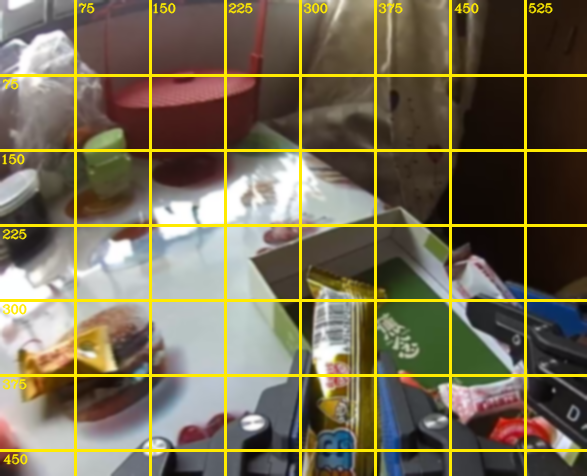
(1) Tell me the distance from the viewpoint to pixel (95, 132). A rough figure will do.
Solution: Its depth is about 34 centimetres.
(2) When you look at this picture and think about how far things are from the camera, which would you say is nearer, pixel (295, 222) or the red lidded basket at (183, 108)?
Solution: Pixel (295, 222), I think.
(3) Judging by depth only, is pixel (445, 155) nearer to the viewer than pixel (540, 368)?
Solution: No
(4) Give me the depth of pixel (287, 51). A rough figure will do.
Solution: It's 64 centimetres away.
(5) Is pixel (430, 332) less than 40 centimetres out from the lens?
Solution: Yes
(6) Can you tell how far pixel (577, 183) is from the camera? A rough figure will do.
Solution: Close to 60 centimetres.
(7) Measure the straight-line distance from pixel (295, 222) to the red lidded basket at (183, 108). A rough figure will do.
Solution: Straight line: 20 centimetres.
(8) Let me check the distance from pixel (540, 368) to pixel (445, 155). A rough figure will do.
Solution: Around 64 centimetres.
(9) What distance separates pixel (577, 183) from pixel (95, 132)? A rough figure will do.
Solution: My estimate is 102 centimetres.
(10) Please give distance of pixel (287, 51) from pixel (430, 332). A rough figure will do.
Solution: Close to 66 centimetres.
